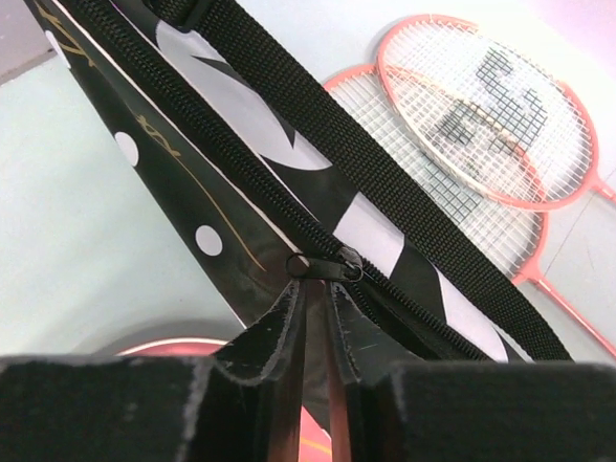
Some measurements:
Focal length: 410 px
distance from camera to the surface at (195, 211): 7.7 in.
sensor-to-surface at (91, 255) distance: 11.9 in.
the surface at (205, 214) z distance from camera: 7.5 in.
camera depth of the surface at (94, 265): 11.8 in.
